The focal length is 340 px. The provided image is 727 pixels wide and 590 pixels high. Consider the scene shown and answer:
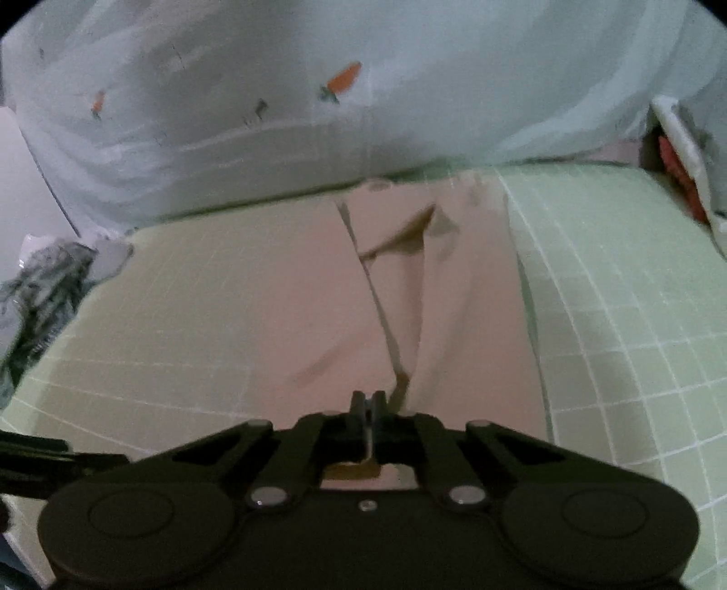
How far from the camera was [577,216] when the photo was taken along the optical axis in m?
0.367

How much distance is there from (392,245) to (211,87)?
1.308 ft

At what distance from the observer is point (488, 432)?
83 mm

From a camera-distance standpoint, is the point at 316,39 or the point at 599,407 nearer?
the point at 599,407

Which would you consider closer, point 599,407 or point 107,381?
point 599,407

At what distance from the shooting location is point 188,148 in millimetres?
493

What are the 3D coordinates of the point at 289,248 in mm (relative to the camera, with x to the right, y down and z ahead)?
(-112, -90, 429)

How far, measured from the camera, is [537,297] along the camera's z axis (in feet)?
0.927

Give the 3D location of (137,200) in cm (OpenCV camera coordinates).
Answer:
(-55.3, -27.2, 61.5)

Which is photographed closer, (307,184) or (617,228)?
(617,228)

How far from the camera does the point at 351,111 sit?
16.82 inches

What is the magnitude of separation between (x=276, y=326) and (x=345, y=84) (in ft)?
1.138

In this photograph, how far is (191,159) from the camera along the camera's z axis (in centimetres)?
51.1

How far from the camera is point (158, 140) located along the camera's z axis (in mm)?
482

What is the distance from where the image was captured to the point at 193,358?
312mm

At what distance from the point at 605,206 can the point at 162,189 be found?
0.804 metres

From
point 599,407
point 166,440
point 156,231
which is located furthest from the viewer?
point 156,231

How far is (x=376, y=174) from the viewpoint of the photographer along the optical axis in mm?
514

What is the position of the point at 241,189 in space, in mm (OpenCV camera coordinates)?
(-244, -233, 555)

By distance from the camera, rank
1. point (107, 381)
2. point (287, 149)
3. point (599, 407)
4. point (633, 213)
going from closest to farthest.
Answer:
point (599, 407)
point (107, 381)
point (633, 213)
point (287, 149)

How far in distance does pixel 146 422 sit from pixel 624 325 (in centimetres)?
44.9

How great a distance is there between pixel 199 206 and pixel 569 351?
2.215ft

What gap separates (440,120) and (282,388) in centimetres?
42.4
